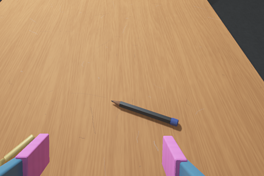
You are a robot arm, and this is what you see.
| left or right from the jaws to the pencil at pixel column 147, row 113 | Right |
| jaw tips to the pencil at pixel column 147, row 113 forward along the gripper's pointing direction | 9.9 cm |
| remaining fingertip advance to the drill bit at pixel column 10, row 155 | 7.2 cm |
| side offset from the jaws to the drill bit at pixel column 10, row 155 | Left 10.9 cm |
